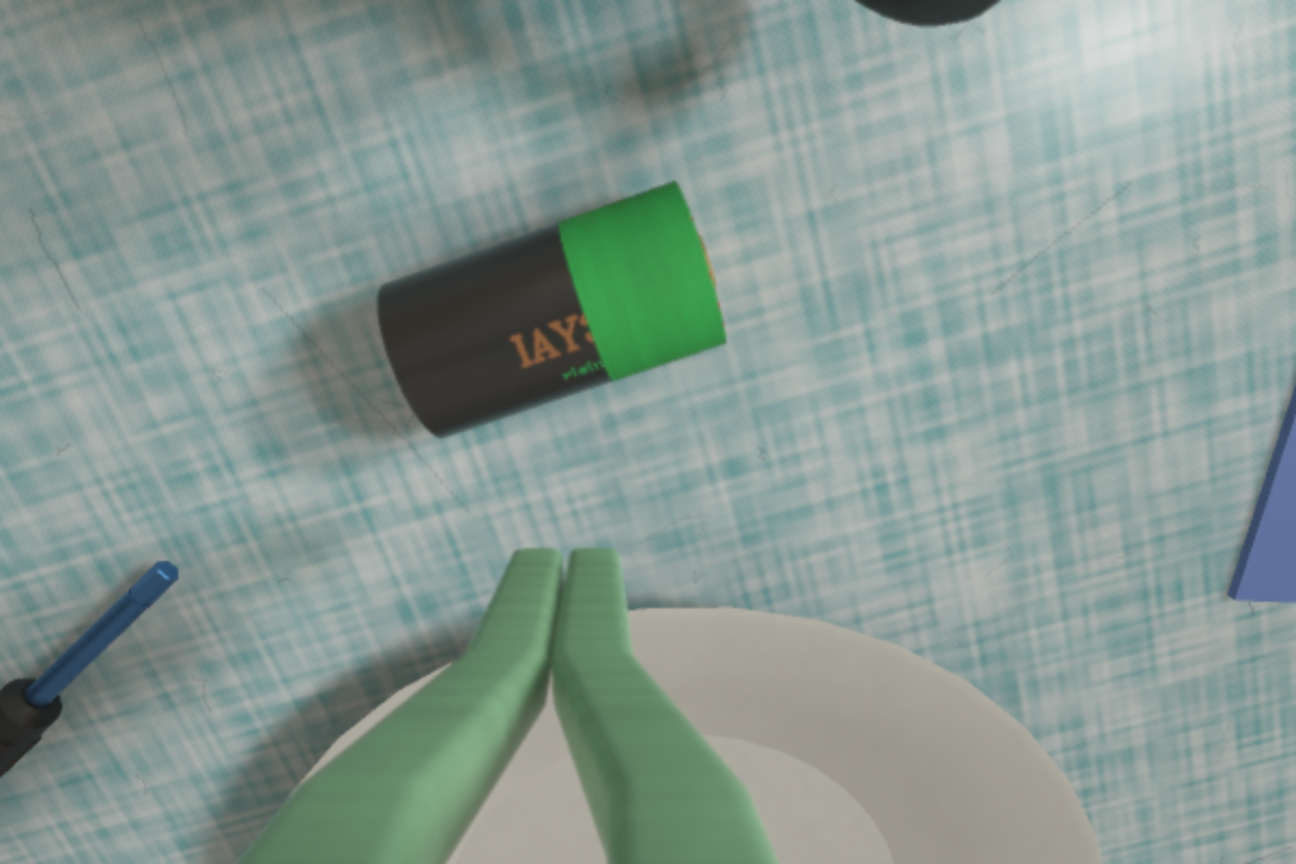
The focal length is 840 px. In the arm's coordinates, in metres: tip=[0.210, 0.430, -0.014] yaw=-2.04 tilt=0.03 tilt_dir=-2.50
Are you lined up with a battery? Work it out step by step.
Battery: pixel (551, 312)
Where the gripper would land: (581, 434)
Offset right in the picture ≈ -0.004 m
Offset up in the picture ≈ 0.033 m
Picture right, in the arm's axes = (cos(yaw), sin(yaw)) = (cos(-2.04), sin(-2.04)) = (-0.452, -0.892)
Picture up, in the arm's axes = (-sin(yaw), cos(yaw)) = (0.892, -0.452)
Move = offset right * picture right + offset up * picture up = -0.004 * (-0.452, -0.892) + 0.033 * (0.892, -0.452) = (0.031, -0.011) m
New position = tip + move = (0.210, 0.430) + (0.031, -0.011) = (0.241, 0.419) m
Distance to move = sqrt(0.031^2 + (-0.011)^2) = 0.033 m
Lined up (within 0.02 m)? 0.033 >= 0.02, so no
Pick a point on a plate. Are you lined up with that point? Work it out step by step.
Plate: pixel (856, 817)
Where the gripper would land: (581, 434)
Offset right in the picture ≈ 0.072 m
Offset up in the picture ≈ -0.108 m
Picture right, in the arm's axes = (cos(yaw), sin(yaw)) = (cos(-2.04), sin(-2.04)) = (-0.452, -0.892)
Picture up, in the arm's axes = (-sin(yaw), cos(yaw)) = (0.892, -0.452)
Move = offset right * picture right + offset up * picture up = 0.072 * (-0.452, -0.892) + (-0.108) * (0.892, -0.452) = (-0.129, -0.015) m
New position = tip + move = (0.210, 0.430) + (-0.129, -0.015) = (0.081, 0.415) m
Distance to move = sqrt((-0.129)^2 + (-0.015)^2) = 0.130 m
Lined up (within 0.02 m)? 0.130 >= 0.02, so no
